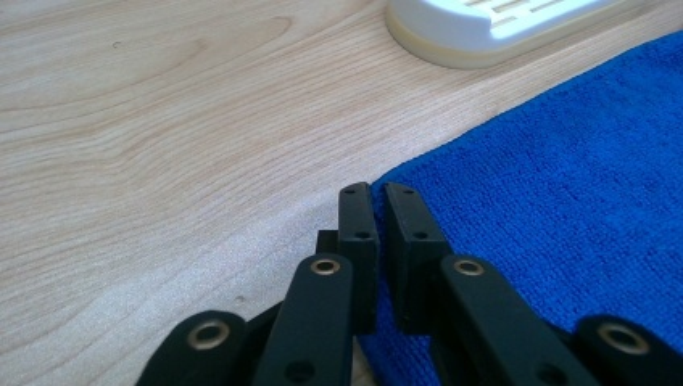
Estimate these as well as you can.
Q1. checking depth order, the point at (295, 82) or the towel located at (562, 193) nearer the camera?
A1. The towel located at (562, 193).

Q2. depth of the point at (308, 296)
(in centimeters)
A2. 6.1 centimeters.

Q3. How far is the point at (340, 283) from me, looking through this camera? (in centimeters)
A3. 6.5 centimeters.

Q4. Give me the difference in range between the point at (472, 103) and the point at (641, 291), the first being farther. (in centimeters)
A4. 6.0 centimeters.

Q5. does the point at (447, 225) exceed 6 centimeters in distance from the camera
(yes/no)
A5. Yes.

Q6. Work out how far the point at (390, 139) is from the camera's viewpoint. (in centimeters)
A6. 13.7 centimeters.

